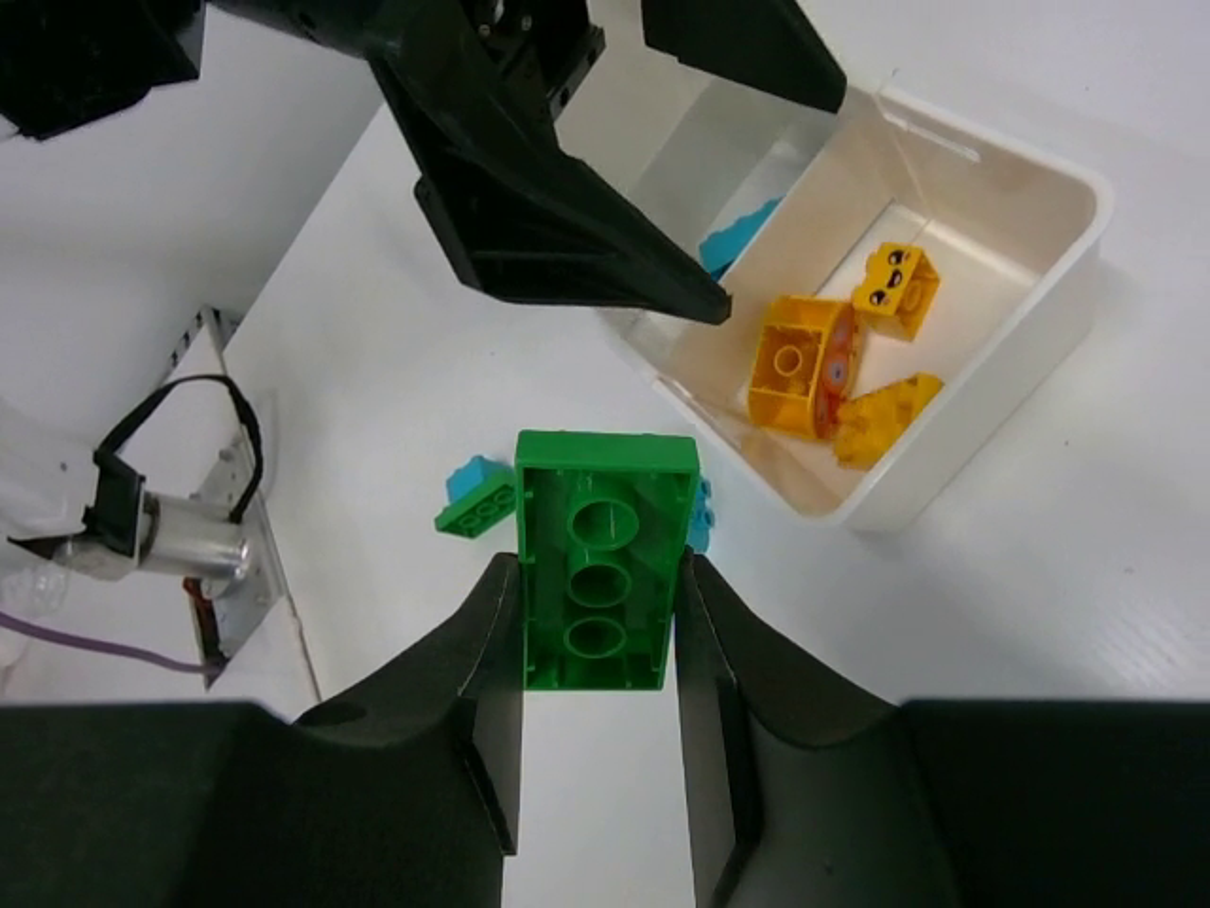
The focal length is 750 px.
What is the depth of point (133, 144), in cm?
72.0
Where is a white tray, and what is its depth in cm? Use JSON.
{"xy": [1010, 218], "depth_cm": 28.4}
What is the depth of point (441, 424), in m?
0.539
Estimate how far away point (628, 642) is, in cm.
15.1
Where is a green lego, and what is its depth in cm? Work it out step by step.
Position in the image: (602, 500)
Endpoints: (520, 560), (679, 560)
Span in the image = 679 - 520 = 159 px
True span ≈ 2.9 cm
Distance = focal length * true span / span in the image = 750 * 2.9 / 159 = 13.7 cm
